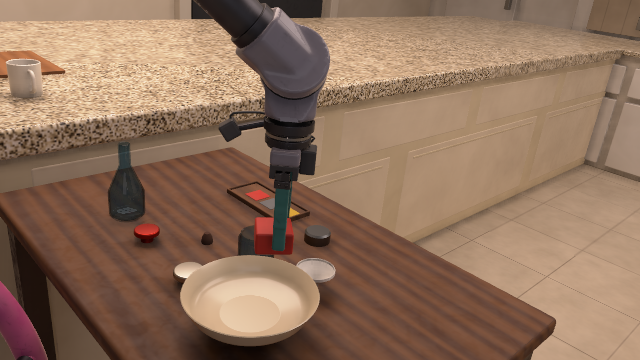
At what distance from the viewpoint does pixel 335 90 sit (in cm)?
205.9

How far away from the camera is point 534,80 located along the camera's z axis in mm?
3287

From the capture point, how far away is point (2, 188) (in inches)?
54.17

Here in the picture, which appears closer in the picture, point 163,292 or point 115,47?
point 163,292

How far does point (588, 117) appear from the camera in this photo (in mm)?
4172

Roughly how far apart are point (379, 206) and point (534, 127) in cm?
153.9

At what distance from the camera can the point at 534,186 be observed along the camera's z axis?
154.34 inches

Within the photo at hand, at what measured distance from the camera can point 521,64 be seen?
3.037m

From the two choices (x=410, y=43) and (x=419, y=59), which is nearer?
(x=419, y=59)

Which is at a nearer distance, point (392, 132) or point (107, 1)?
point (392, 132)

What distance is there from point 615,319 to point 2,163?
2531mm

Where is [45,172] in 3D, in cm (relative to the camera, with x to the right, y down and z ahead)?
(-73.2, -2.0, 143.5)

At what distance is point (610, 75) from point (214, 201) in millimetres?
3863

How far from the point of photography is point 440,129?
107.68 inches

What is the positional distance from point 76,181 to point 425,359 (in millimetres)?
997

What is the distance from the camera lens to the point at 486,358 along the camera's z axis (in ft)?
3.013

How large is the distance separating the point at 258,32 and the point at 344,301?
0.577m

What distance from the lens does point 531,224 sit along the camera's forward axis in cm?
332.7

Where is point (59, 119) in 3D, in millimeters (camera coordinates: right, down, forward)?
(-683, -159, 1412)

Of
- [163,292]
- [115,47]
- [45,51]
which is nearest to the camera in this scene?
[163,292]

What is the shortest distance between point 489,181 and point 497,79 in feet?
2.239

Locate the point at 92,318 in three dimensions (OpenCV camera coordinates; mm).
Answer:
(-389, 237, 919)

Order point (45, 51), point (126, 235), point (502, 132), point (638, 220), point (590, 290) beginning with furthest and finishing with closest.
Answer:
point (638, 220), point (502, 132), point (590, 290), point (45, 51), point (126, 235)
